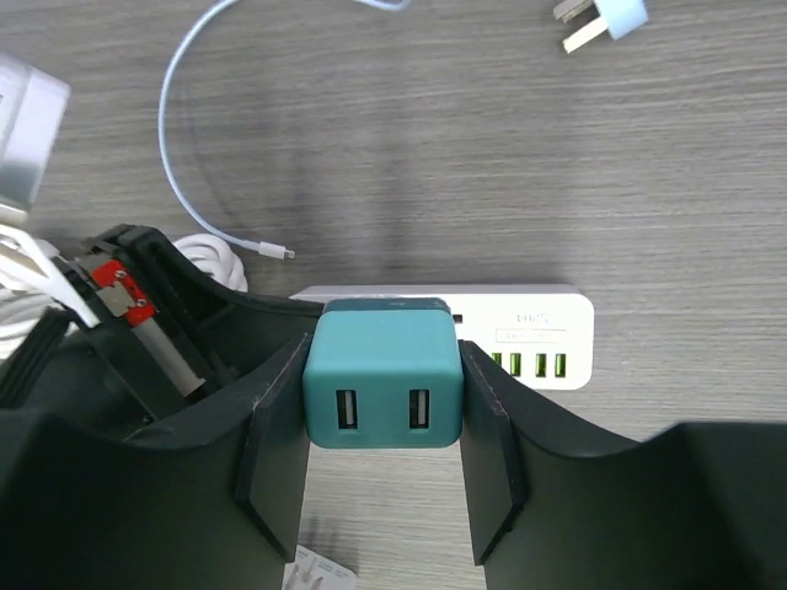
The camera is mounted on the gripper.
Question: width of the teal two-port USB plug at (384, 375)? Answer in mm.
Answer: Approximately 39 mm

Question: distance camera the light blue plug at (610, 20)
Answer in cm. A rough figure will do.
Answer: Approximately 22 cm

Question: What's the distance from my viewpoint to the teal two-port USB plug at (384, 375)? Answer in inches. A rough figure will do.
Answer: Approximately 5 in

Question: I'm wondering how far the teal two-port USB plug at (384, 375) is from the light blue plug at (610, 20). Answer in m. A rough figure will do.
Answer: Approximately 0.20 m

